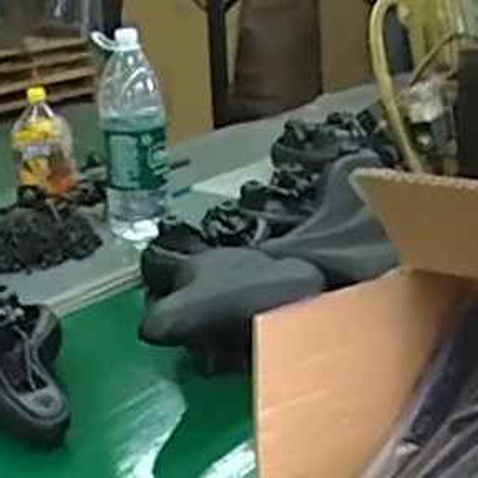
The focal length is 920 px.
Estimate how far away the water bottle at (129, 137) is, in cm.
145.3
